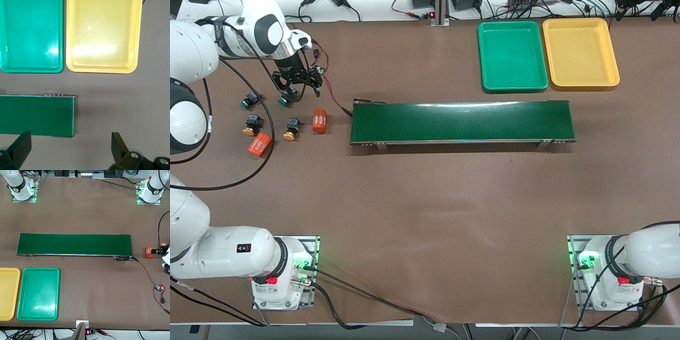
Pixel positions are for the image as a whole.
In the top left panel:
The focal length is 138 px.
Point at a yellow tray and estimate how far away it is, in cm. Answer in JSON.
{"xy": [103, 35], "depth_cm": 52.1}
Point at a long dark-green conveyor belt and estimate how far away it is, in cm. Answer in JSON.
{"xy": [21, 113], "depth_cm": 50.4}
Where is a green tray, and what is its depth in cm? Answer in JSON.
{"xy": [30, 35], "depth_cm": 53.2}
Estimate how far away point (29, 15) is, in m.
0.521
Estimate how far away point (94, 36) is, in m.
0.522
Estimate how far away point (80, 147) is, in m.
0.590
